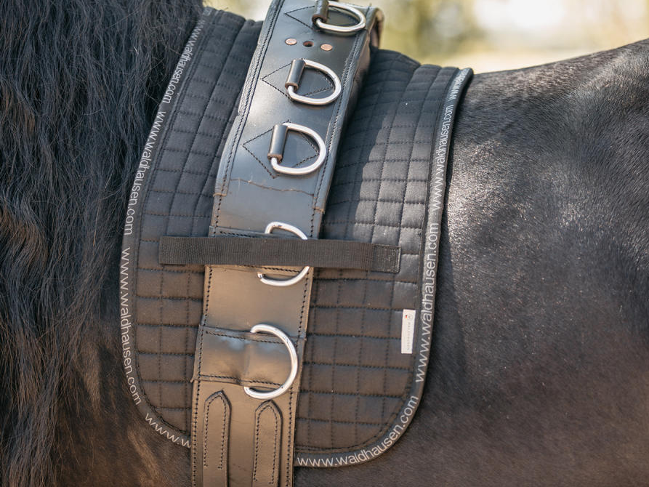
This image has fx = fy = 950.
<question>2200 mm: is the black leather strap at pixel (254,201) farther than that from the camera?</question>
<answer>no</answer>
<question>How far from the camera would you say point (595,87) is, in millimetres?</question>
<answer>979 mm</answer>
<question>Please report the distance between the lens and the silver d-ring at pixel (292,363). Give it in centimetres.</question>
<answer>90.9 cm</answer>
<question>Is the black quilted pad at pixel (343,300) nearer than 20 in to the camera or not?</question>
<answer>no</answer>
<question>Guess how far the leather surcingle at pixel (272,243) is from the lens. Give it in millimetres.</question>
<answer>919 mm</answer>
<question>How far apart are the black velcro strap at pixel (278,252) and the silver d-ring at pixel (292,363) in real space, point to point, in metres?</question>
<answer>0.106 m</answer>
